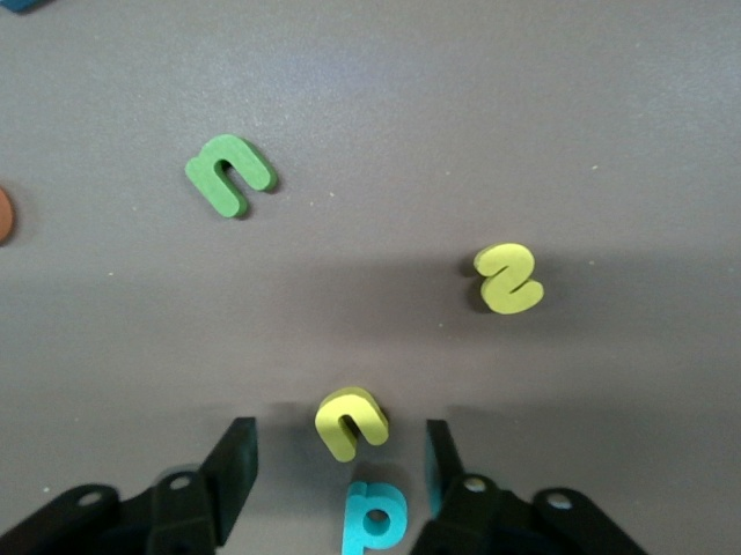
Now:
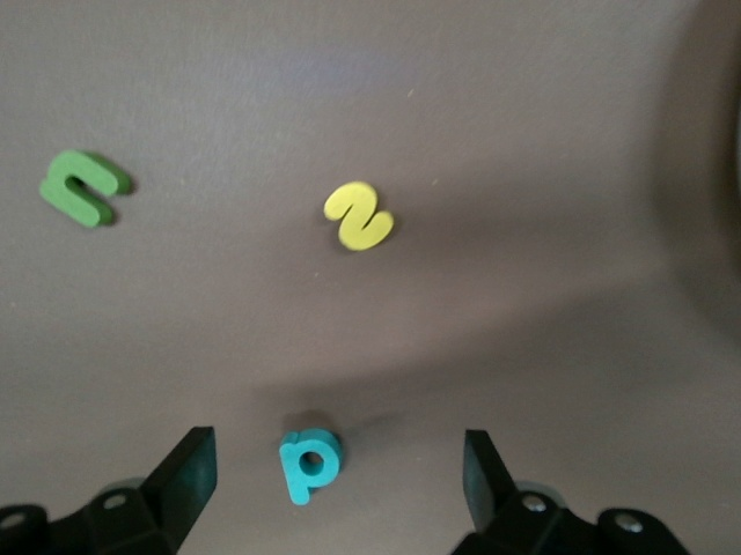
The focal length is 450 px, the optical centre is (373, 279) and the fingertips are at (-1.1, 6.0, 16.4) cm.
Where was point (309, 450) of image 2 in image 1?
[378, 508]
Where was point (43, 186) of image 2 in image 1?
[190, 163]
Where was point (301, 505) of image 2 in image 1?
out of view
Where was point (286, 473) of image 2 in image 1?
[346, 525]
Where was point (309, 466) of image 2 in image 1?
[371, 523]
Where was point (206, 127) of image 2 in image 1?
[373, 145]
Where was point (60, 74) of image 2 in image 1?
[243, 55]
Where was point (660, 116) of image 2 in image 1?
out of view
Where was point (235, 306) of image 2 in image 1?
[344, 335]
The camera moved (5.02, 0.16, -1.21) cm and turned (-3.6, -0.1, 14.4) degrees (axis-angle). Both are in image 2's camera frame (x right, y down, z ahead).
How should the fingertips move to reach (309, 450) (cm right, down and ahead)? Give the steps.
In image 1: (378, 508)
Lens distortion: small
Corrected for the turn = (378, 508) rotated by (3.6, 0.1, -14.4) degrees = (430, 466)
Disparity in x = 430 − 309 = 121 px
Pixels from centre = 430 − 373 = 57 px
Depth = (focal length × move right − pixels from centre × move ahead) ÷ disparity = (450 × 5.02 − 57 × (-1.21)) ÷ 121 = (2259 − (-68.97)) ÷ 121 = 2327.97 ÷ 121 = 19.2 cm
Right of the camera = (x − centre x) × depth ÷ focal length = (309 − 373) × 19.2 ÷ 450 = -2.7 cm
Down from the camera = (y − centre y) × depth ÷ focal length = (450 − 279) × 19.2 ÷ 450 = 7.3 cm
From the fingertips = (right, down, depth) − fingertips = (-2.7, 7.3, 19.2) − (-1.1, 6.0, 16.4) = (-1.6, 1.3, 2.8) cm
Would the fingertips close on that exact spot? no
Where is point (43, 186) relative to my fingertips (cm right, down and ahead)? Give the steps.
In image 1: (190, 163)
Lens distortion: small
Corrected for the turn = (190, 163) rotated by (3.6, 0.1, -14.4) degrees = (161, 183)
Disparity in x = 161 − 43 = 118 px
Pixels from centre = 161 − 373 = -212 px
Depth = (focal length × move right − pixels from centre × move ahead) ÷ disparity = (450 × 5.02 − (-212) × (-1.21)) ÷ 118 = (2259 − 256.52) ÷ 118 = 2002.48 ÷ 118 = 17.0 cm
Right of the camera ≈ -12.7 cm
Down from the camera ≈ -3.5 cm
From the fingertips = (right, down, depth) − fingertips = (-12.7, -3.5, 17.0) − (-1.1, 6.0, 16.4) = (-11.6, -9.5, 0.6) cm
Would the fingertips close on that exact spot? no
